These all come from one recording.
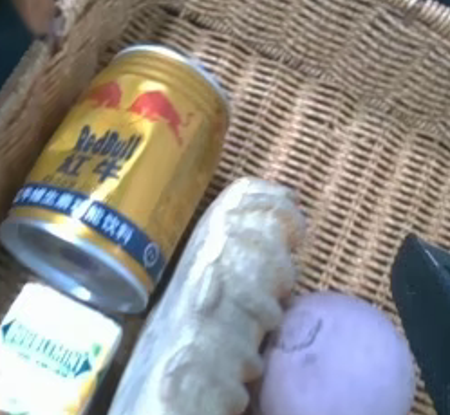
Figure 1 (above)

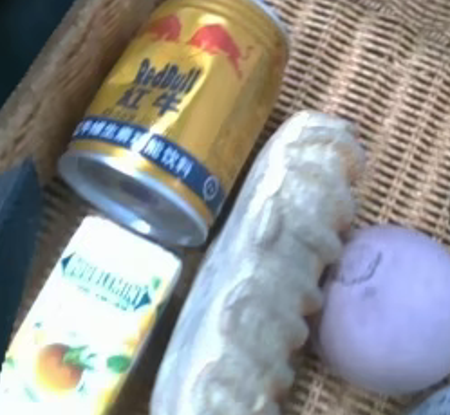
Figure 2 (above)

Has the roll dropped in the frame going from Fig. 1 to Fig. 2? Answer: no
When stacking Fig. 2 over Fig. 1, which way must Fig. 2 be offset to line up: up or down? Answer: down
